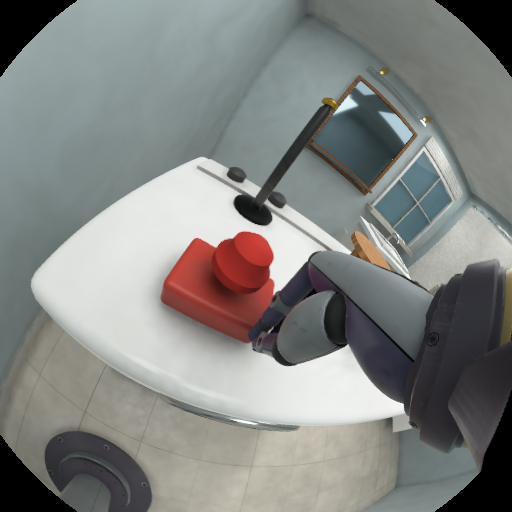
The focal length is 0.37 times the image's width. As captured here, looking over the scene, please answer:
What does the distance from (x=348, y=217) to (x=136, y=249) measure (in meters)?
2.57

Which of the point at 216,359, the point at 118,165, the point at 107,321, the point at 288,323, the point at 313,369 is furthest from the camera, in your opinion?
the point at 118,165

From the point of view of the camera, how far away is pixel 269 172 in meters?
2.15

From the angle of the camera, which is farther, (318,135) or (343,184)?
(343,184)

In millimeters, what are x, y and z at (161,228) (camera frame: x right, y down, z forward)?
(-153, -44, 276)

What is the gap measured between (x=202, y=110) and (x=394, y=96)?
2.12 m

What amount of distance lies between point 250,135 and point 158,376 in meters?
2.32

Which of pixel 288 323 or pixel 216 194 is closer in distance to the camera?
pixel 288 323

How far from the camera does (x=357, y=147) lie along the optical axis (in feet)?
5.50

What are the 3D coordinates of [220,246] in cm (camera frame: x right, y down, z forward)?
(-3.6, -1.0, 18.6)

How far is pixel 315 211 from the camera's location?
2359 mm

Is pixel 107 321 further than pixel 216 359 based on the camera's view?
No

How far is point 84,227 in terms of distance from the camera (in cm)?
19.5

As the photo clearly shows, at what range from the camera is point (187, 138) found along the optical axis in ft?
4.15

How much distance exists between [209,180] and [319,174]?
198.3cm

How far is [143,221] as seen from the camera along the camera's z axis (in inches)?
10.37

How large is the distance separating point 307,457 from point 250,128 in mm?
3061

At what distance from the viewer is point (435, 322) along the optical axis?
32 mm

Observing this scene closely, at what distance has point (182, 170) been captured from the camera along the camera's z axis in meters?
0.42

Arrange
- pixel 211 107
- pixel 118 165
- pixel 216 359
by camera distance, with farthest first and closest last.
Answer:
pixel 211 107 → pixel 118 165 → pixel 216 359

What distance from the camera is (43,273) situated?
12.2cm

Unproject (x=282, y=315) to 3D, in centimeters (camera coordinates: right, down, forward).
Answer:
(2.3, 5.2, 15.6)

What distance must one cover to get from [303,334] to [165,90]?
1153 mm
